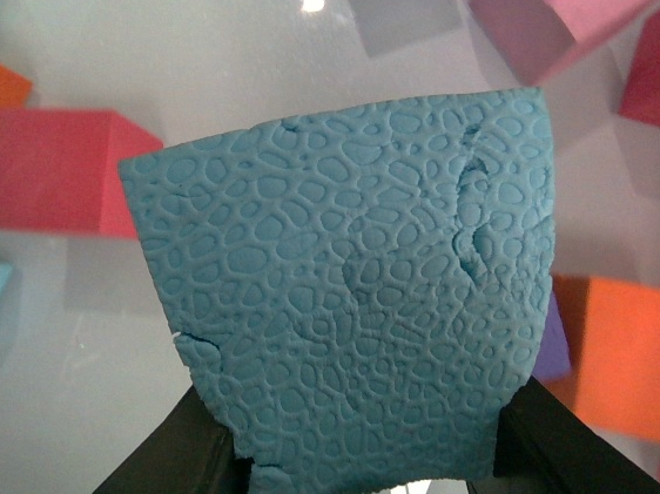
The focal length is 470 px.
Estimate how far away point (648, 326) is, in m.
0.186
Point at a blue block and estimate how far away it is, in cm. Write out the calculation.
Position in the image: (350, 259)
Edges: (170, 321), (549, 275)
Size in pixels = √((549 - 170)² + (321 - 275)²) = 382 px
True size ≈ 5.4 cm
Distance = focal length × true size / size in pixels = 470 × 5.4 / 382 = 6.6 cm
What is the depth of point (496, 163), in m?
0.066
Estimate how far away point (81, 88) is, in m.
0.277
